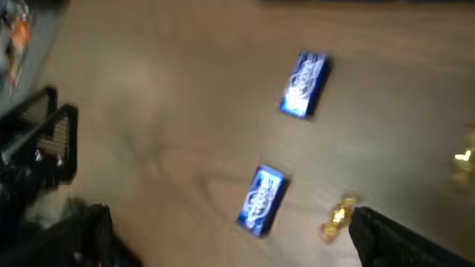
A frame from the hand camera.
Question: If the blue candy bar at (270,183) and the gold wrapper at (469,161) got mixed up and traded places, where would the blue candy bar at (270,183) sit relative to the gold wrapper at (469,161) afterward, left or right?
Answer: right

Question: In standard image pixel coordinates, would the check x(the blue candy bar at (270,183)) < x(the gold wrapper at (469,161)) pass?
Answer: yes

